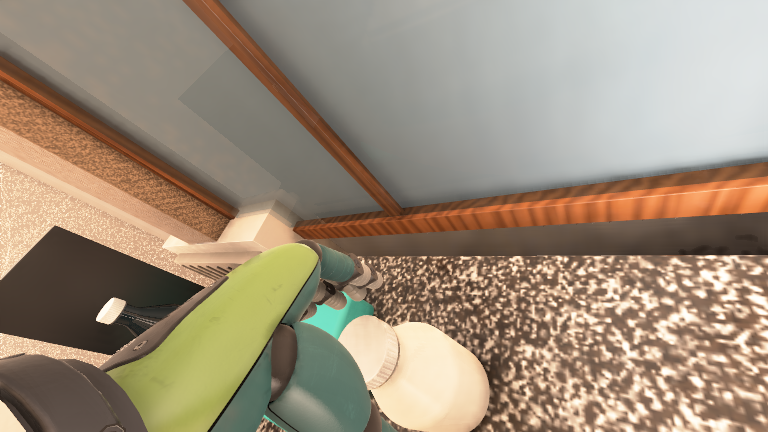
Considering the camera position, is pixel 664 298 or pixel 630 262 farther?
pixel 630 262

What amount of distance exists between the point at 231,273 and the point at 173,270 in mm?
1802

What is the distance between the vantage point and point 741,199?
0.977 ft

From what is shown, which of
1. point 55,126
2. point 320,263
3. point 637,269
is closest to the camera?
point 320,263

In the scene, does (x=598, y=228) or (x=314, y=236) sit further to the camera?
(x=314, y=236)

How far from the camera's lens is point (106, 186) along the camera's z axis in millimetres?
627

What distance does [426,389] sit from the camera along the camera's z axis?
227 mm

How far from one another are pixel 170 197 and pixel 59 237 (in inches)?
9.49

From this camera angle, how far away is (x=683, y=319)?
25.7 cm

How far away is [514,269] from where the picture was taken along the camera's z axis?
366 millimetres

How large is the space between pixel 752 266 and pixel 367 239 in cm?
63.4

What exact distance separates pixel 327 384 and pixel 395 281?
0.378 metres

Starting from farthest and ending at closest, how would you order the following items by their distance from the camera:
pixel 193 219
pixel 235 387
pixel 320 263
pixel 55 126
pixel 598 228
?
pixel 193 219 → pixel 55 126 → pixel 598 228 → pixel 320 263 → pixel 235 387

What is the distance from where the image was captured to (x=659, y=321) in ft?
0.869

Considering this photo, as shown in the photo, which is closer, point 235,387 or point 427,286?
point 235,387

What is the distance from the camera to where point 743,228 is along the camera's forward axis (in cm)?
38.6

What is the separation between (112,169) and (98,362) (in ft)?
4.024

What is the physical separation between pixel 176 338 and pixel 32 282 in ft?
2.027

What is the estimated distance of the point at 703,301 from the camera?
25.6 centimetres

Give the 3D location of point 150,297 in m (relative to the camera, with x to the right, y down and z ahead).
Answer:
(-0.454, 0.159, 0.551)

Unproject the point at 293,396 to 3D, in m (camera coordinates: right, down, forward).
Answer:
(-0.027, 0.053, 0.084)

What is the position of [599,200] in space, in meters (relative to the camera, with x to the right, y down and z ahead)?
(0.271, -0.019, 0.356)

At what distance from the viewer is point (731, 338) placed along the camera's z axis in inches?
9.27
